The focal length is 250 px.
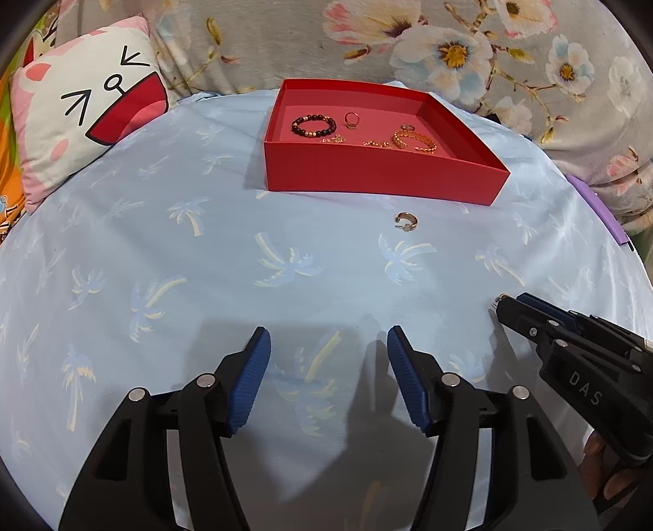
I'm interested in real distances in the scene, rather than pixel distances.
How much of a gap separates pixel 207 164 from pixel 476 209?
0.29 meters

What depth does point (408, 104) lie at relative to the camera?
34.9cm

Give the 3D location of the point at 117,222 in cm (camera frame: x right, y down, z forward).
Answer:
(-19.5, -4.0, 17.3)

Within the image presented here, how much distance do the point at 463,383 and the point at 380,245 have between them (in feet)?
0.40

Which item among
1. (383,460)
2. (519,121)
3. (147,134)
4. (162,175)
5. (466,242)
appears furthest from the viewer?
(519,121)

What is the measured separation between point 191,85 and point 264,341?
592 mm

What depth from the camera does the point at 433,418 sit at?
2.34 inches

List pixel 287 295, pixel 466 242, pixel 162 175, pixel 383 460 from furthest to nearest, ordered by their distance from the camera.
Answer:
1. pixel 162 175
2. pixel 466 242
3. pixel 287 295
4. pixel 383 460

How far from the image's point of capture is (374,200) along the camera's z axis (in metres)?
0.21

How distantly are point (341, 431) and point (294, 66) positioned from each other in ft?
1.86

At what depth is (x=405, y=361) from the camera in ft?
0.29

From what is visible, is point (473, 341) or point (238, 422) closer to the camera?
point (238, 422)

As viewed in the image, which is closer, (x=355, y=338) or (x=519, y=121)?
(x=355, y=338)

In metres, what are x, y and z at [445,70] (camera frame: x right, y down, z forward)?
(0.245, -0.402, 0.362)

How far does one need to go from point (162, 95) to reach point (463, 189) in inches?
20.98

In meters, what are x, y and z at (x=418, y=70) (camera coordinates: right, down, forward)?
(0.188, -0.400, 0.377)

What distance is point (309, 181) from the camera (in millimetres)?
205

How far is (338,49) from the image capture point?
1.169 ft

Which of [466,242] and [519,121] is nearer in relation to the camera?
[466,242]

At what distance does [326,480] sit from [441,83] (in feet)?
2.04

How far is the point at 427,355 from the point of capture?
0.09 m

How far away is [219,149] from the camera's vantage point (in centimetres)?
26.1

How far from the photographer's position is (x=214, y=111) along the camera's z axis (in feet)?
1.08
